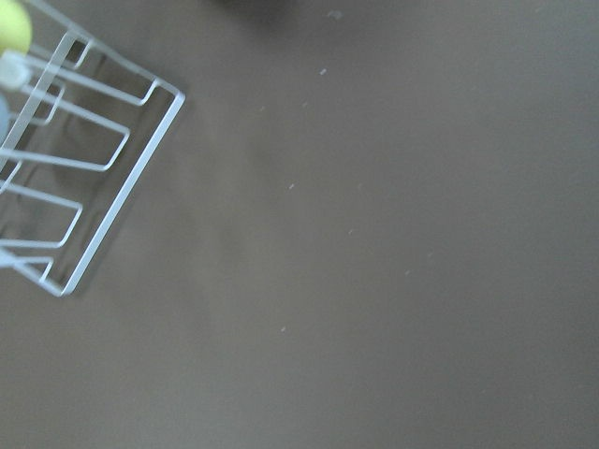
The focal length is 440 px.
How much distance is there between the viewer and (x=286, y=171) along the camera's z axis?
399 millimetres

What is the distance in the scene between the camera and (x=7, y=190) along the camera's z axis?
0.42 meters

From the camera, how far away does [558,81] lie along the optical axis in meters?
0.38

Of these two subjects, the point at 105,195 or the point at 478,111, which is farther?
the point at 105,195

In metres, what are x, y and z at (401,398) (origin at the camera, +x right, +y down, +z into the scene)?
(0.087, 0.147, 0.372)

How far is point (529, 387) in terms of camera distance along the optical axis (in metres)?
0.36

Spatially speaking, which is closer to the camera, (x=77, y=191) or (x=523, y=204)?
(x=523, y=204)

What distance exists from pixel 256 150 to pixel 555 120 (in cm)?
26.4

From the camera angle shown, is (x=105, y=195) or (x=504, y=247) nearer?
(x=504, y=247)

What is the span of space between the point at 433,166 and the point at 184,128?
0.23 m

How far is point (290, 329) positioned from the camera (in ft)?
1.27

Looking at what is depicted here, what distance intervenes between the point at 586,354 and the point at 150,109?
17.44 inches

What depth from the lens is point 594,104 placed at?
37.4cm

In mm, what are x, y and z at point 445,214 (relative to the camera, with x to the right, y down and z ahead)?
(127, -11, 380)

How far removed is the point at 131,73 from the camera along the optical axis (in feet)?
1.39

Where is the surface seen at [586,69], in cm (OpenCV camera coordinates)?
(25.0, -13.8, 37.8)

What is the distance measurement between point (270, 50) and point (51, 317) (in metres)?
0.33

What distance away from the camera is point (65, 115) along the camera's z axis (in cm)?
42.8

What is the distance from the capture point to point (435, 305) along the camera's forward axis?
375 mm

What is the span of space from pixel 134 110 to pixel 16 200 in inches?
5.72

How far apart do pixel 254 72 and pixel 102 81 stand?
15.1cm
